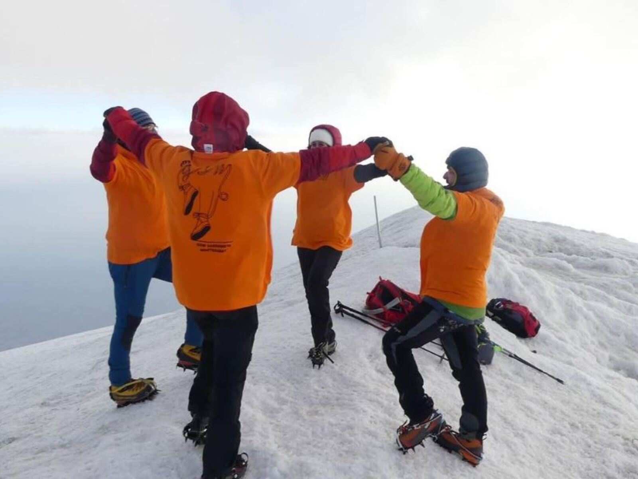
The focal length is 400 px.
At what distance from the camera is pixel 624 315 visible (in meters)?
9.21

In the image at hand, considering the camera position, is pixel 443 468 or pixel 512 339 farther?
pixel 512 339

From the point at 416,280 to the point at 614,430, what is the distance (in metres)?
4.08

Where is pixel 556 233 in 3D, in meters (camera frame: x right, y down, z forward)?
(9.46, -0.23, 15.77)

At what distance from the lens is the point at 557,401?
17.9 ft

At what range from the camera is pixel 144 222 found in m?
4.34

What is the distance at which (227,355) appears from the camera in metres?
2.90

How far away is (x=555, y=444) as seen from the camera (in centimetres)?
447

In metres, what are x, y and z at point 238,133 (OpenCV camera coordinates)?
(-0.58, -0.76, 2.87)

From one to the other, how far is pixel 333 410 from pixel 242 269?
2196 mm

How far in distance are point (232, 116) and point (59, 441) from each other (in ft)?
12.7

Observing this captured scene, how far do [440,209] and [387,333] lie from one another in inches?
52.6

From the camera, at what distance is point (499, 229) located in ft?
48.2

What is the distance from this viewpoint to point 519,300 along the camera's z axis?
8.75 m

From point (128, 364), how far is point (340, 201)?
315 centimetres

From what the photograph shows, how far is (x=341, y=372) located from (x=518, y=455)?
204 centimetres

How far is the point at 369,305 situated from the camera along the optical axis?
274 inches

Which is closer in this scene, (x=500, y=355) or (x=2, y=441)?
(x=2, y=441)

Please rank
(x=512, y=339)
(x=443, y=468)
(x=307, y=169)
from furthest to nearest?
(x=512, y=339) > (x=443, y=468) > (x=307, y=169)

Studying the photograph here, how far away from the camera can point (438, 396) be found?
4806mm

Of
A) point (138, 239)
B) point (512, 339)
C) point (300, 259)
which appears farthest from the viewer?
point (512, 339)

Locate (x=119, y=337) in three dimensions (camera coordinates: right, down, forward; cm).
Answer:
(-217, 106, 431)

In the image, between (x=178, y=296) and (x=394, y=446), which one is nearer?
(x=178, y=296)
